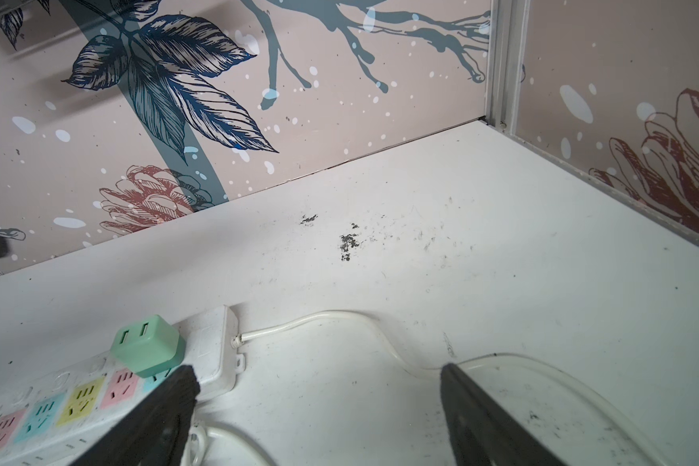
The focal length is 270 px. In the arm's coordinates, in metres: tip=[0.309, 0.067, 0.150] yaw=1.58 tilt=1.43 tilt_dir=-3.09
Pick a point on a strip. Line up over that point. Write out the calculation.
Strip: pixel (214, 336)
Going straight down, the gripper lands: below the picture
Gap right in the picture ≈ -0.135 m
Gap up in the picture ≈ 0.109 m
Picture right, in the arm's axes = (cos(yaw), sin(yaw)) = (cos(1.58), sin(1.58)) = (-0.009, 1.000)
Picture up, in the arm's axes = (-sin(yaw), cos(yaw)) = (-1.000, -0.009)
Move = gap right × picture right + gap up × picture up = -0.135 × (-0.009, 1.000) + 0.109 × (-1.000, -0.009) = (-0.108, -0.136) m
New position = tip + move = (0.309, 0.067) + (-0.108, -0.136) = (0.201, -0.069) m
Length of the move = √((-0.108)² + (-0.136)²) = 0.174 m
Lined up to begin with (within 0.02 m)? 0.174 ≥ 0.02, so no
